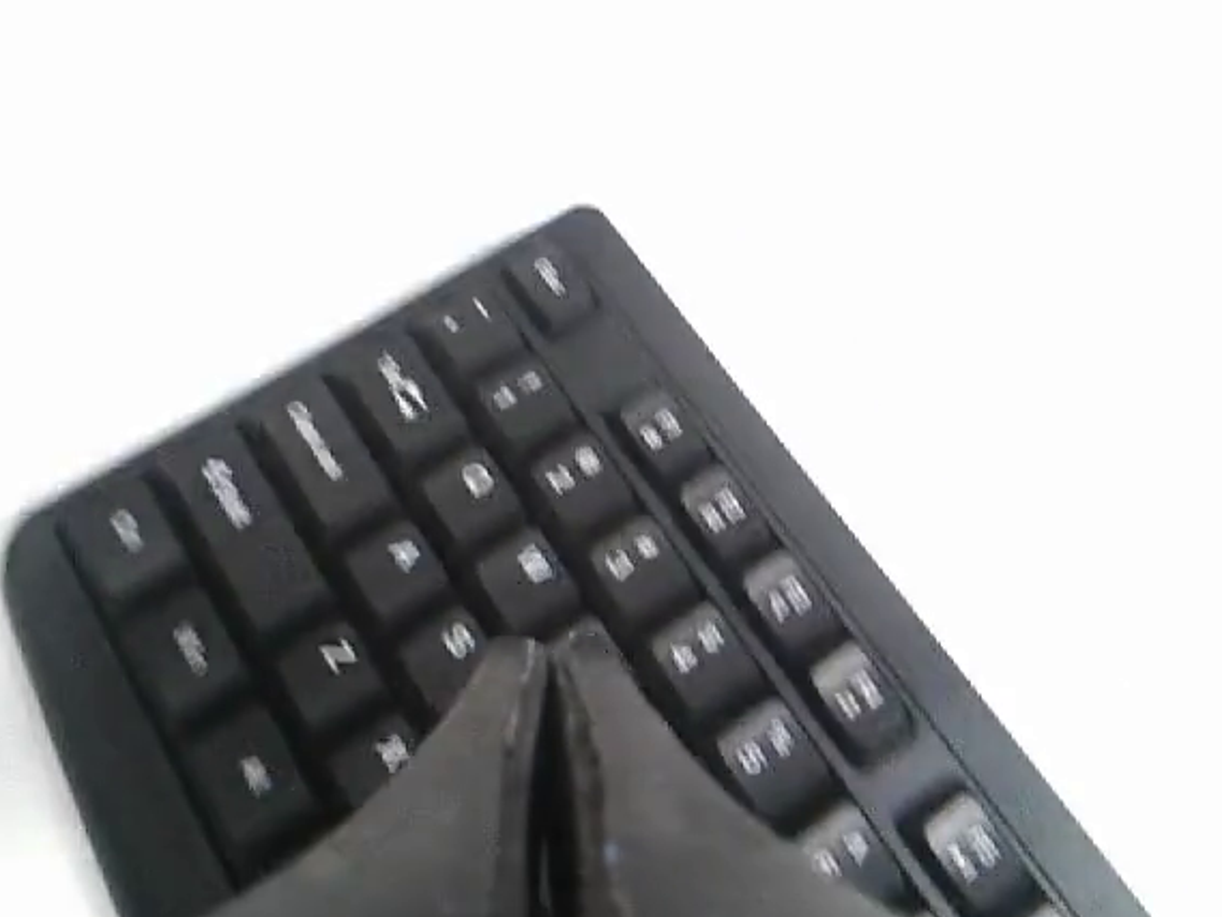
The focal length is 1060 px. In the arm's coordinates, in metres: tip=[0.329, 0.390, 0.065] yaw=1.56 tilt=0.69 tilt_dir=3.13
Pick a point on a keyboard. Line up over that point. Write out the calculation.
Keyboard: pixel (256, 610)
Spot straight below the gripper: (530, 796)
Gap right in the image ≈ -0.049 m
Gap up in the image ≈ 0.029 m
Image right, in the arm's axes = (cos(yaw), sin(yaw)) = (cos(1.56), sin(1.56)) = (0.011, 1.000)
Image up, in the arm's axes = (-sin(yaw), cos(yaw)) = (-1.000, 0.011)
Move = gap right × image right + gap up × image up = -0.049 × (0.011, 1.000) + 0.029 × (-1.000, 0.011) = (-0.030, -0.049) m
Goal = tip + move = (0.329, 0.390) + (-0.030, -0.049) = (0.299, 0.341) m
Distance to move = √((-0.030)² + (-0.049)²) = 0.057 m
Lined up before moving (within 0.02 m)? 0.057 ≥ 0.02, so no
